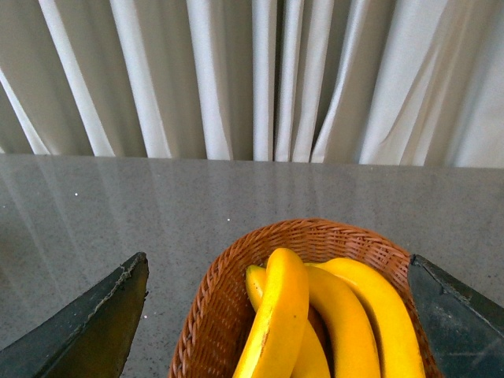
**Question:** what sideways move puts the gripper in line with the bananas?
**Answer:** 5.5 cm to the right.

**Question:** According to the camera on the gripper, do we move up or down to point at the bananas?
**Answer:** Down.

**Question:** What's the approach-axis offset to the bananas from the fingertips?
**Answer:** 13.1 cm.

